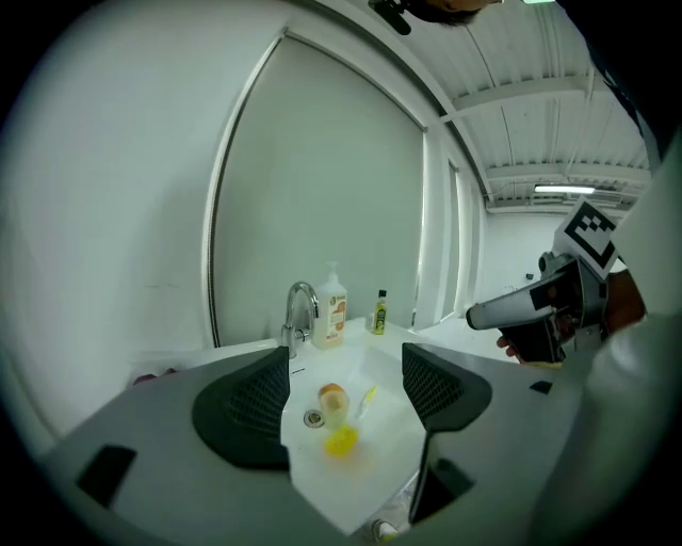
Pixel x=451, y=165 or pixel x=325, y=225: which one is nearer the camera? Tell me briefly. Pixel x=325, y=225 is closer to the camera.
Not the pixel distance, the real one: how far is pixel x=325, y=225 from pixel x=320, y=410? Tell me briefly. roughly 73.5 centimeters
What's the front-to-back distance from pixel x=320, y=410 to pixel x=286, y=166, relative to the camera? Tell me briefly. Roughly 22.4 centimeters farther from the camera.
